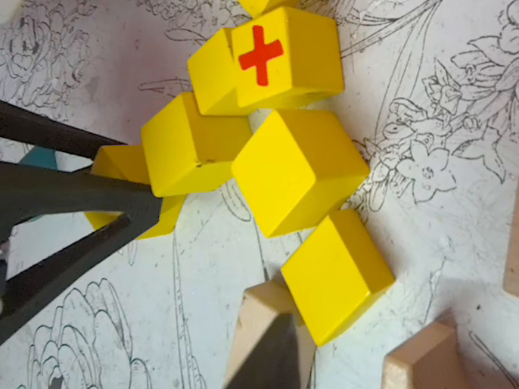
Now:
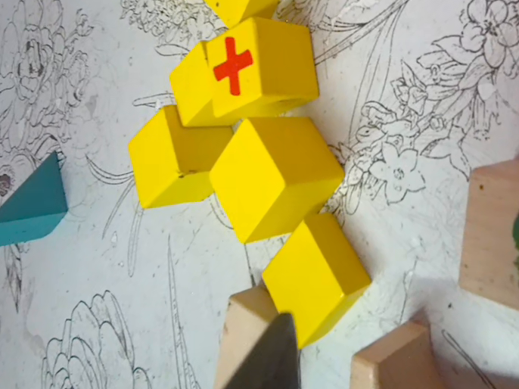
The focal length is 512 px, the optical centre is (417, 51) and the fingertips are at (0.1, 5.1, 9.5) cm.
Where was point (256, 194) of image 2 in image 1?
[284, 187]
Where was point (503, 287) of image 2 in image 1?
out of view
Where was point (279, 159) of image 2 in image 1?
[309, 153]
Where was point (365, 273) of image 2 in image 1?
[389, 272]
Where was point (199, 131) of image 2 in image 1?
[217, 119]
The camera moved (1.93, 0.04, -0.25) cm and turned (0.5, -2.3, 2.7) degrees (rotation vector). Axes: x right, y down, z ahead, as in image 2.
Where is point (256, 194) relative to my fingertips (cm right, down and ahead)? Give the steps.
Same point in image 1: (284, 187)
Lens distortion: small
Corrected for the turn = (284, 187) rotated by (-0.5, 2.3, -2.7) degrees = (312, 196)
Parallax in x = 312 - 256 = 56 px
Pixels from centre = 312 - 417 = -105 px
Depth = (focal length · move right - pixels from centre · move ahead) / parallax = (512 · 1.93 - (-105) · (-0.25)) / 56 = (988.16 - 26.25) / 56 = 961.91 / 56 = 17.2 cm
Right of the camera ≈ -5.4 cm
Down from the camera ≈ 4.5 cm
Offset = (right, down, depth) - fingertips = (-5.4, 4.5, 17.2) - (0.1, 5.1, 9.5) = (-5.5, -0.6, 7.7) cm
Would the fingertips close on that exact spot? no
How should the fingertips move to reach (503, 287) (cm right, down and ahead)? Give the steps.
Same point in image 1: out of view, so can't triangulate
Estimated depth ≈ 12.6 cm
Right of the camera ≈ 2.1 cm
Down from the camera ≈ 5.4 cm
Offset = (right, down, depth) - fingertips = (2.1, 5.4, 12.6) - (0.1, 5.1, 9.5) = (2.0, 0.3, 3.1) cm
Would the fingertips close on that exact spot? no
